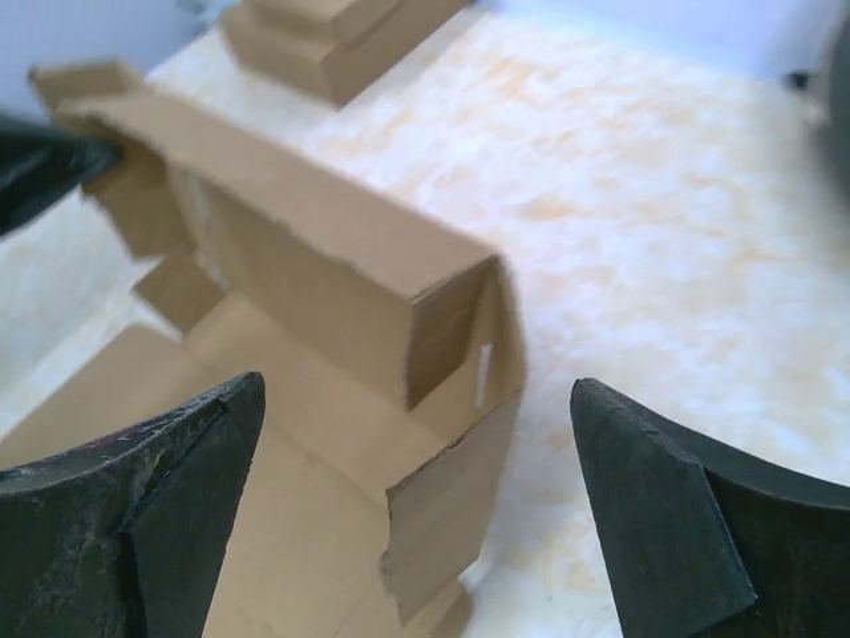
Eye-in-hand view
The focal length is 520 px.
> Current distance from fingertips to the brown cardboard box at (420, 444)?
around 21.8 centimeters
